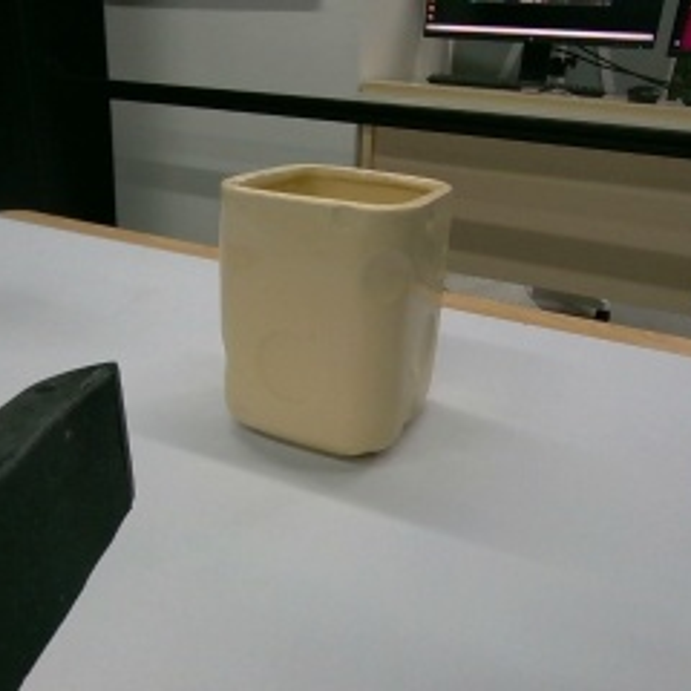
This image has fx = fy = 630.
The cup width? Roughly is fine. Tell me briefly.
Around 9 centimetres, I'd say.
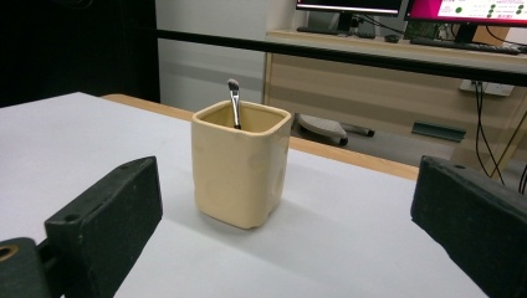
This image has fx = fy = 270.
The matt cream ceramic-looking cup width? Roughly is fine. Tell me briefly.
Around 9 centimetres, I'd say.
